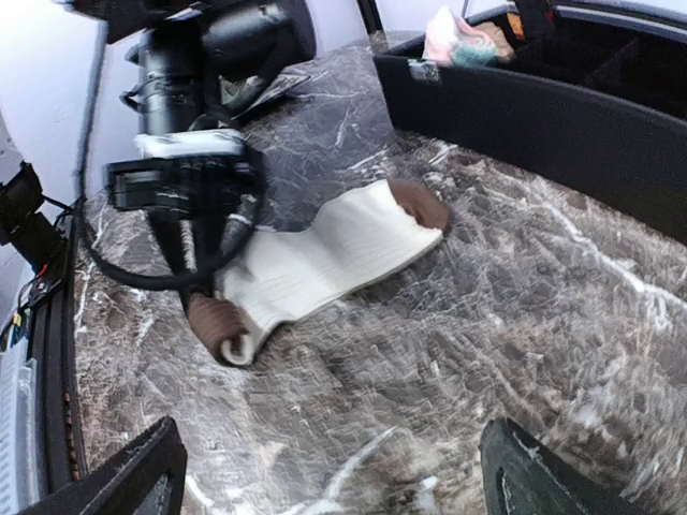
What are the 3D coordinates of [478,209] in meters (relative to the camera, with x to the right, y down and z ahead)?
(0.098, -0.033, 0.235)

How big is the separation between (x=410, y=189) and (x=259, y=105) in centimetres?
38.6

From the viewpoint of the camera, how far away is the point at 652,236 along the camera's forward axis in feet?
0.557

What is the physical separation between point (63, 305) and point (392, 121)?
1.325 ft

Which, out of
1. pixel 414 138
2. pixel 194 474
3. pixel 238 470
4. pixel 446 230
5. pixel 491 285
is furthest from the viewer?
pixel 414 138

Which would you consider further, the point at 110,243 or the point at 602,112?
the point at 110,243

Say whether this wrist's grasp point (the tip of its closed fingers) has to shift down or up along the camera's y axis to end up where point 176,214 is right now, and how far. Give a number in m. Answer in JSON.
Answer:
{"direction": "up", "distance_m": 0.069}

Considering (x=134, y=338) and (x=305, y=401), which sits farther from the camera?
(x=134, y=338)

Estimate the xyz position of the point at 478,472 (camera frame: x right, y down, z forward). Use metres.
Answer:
(0.035, 0.052, 0.074)

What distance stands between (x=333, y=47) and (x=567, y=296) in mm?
756

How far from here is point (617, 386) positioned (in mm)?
127

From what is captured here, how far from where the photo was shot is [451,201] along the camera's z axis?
0.818 feet

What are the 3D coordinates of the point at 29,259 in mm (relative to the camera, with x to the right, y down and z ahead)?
(-402, 1, 372)

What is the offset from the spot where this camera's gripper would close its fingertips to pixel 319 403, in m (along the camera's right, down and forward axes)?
(-0.007, 0.022, 0.082)

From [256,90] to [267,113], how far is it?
0.303 meters

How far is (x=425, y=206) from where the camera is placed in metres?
0.238

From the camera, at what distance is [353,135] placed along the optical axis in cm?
36.5

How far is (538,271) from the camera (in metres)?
0.186

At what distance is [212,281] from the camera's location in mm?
223

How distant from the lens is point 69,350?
0.889 ft

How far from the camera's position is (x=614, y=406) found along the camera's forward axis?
12.3 cm

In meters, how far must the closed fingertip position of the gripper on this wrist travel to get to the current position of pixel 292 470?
0.080

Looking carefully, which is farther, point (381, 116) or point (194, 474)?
point (381, 116)

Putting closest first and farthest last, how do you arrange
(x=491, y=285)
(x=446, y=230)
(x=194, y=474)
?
(x=194, y=474) → (x=491, y=285) → (x=446, y=230)

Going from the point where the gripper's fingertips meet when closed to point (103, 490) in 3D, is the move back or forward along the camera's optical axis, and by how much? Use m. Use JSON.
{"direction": "back", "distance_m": 0.042}

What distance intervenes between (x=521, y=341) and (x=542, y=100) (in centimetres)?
15.1

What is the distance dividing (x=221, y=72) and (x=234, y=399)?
197 mm
